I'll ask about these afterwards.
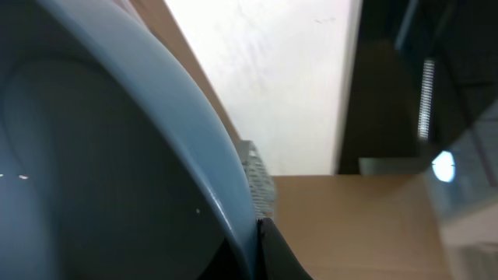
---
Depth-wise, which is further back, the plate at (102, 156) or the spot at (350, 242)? spot at (350, 242)
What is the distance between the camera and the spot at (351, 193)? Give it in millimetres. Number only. 1166
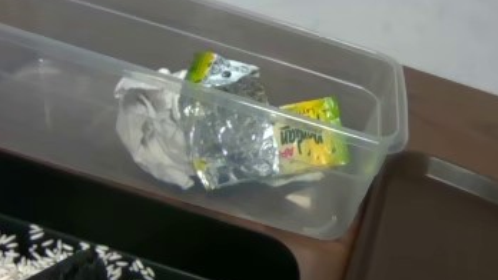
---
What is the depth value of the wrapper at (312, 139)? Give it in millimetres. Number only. 274
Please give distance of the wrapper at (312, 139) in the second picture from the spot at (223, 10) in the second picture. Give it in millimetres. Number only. 160
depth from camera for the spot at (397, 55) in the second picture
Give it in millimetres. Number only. 595
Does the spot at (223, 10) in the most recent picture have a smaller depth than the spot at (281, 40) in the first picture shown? yes
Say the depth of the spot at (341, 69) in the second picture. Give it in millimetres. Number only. 374
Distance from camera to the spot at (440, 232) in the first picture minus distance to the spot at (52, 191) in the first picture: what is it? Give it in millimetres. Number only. 865
